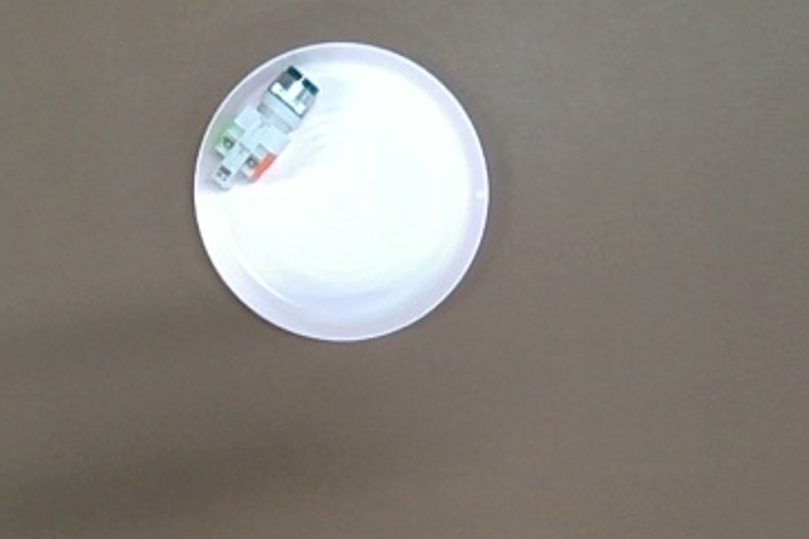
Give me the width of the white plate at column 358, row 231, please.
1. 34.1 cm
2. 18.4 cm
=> 2.
